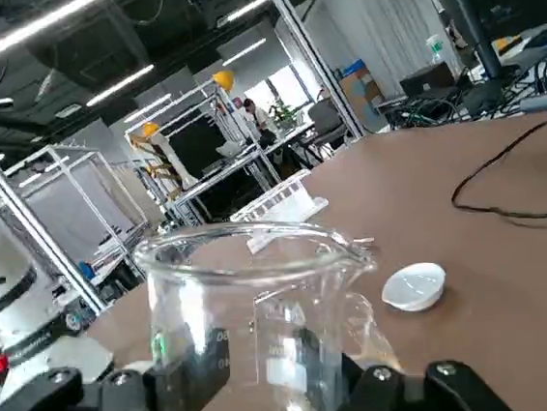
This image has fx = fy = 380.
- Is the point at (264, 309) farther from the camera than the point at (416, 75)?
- No.
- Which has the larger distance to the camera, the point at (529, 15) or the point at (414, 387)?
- The point at (529, 15).
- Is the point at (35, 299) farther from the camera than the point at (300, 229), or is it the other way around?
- The point at (35, 299).
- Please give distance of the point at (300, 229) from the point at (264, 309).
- About 66 millimetres.
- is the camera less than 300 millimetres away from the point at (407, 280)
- No.
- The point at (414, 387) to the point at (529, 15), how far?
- About 1145 millimetres.
